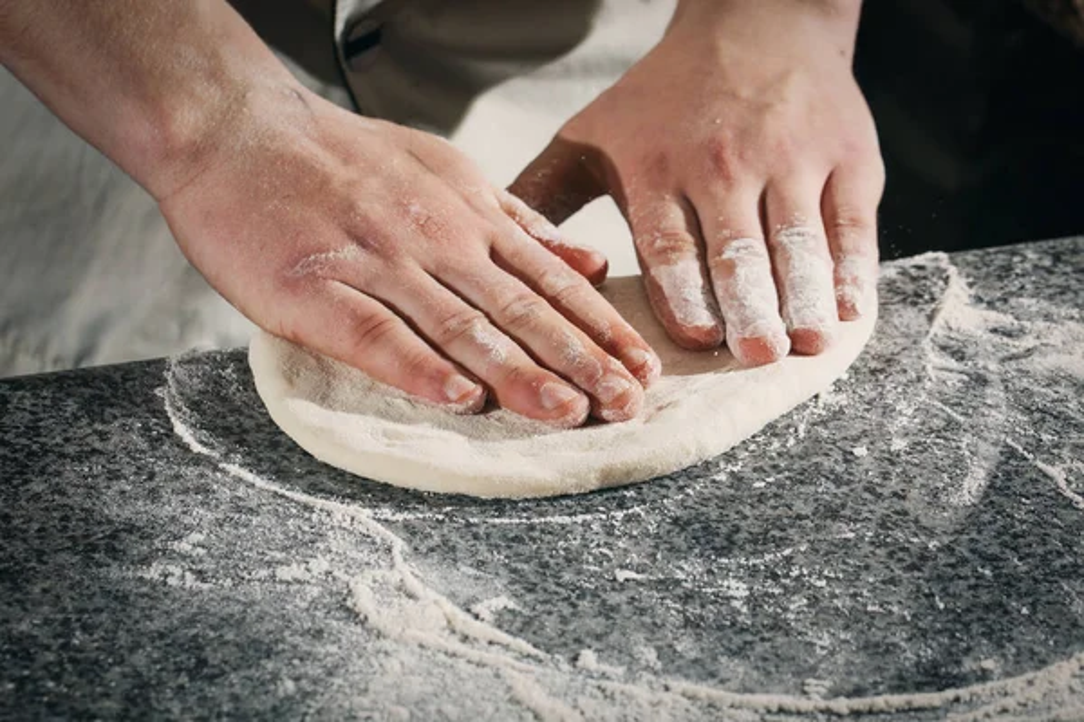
Input: How much does the pizza dough at (x=526, y=446) measure along its longest side?
Output: ~22.5 centimetres.
